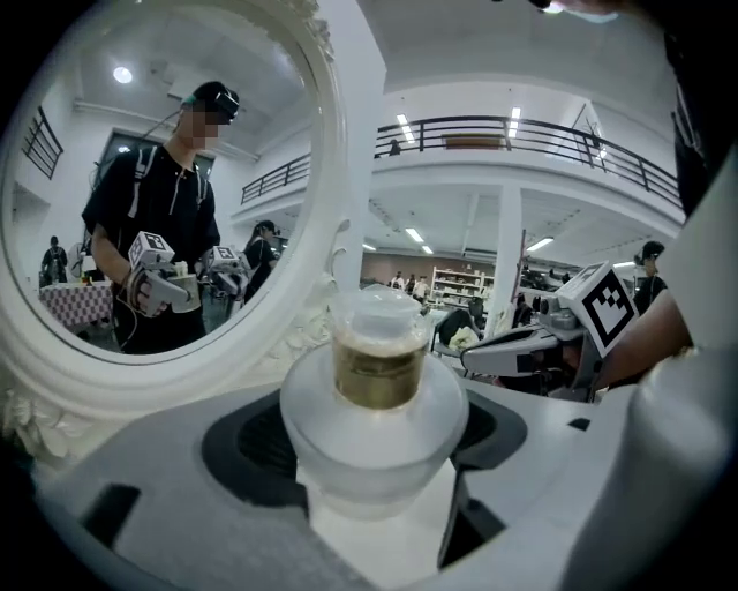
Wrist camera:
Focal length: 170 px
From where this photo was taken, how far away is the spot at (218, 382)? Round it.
about 16 centimeters
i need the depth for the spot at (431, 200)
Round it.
about 271 centimeters
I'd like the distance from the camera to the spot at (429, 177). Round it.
about 205 centimeters
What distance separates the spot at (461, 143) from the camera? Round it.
about 193 centimeters
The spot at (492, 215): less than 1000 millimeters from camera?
no
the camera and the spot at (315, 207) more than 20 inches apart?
no
